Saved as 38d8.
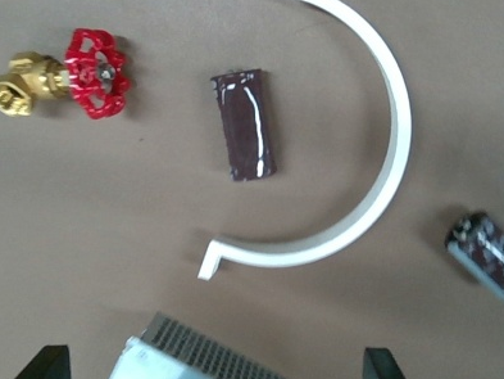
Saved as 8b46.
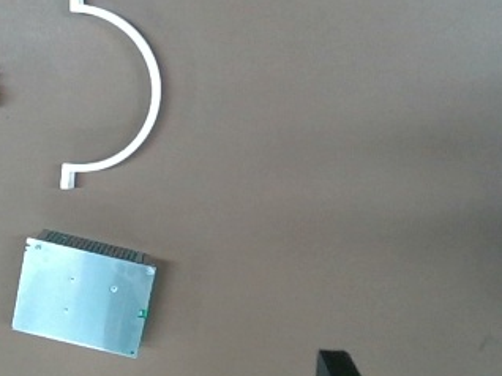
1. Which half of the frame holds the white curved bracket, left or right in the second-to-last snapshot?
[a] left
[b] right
[b] right
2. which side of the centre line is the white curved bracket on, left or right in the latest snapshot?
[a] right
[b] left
[b] left
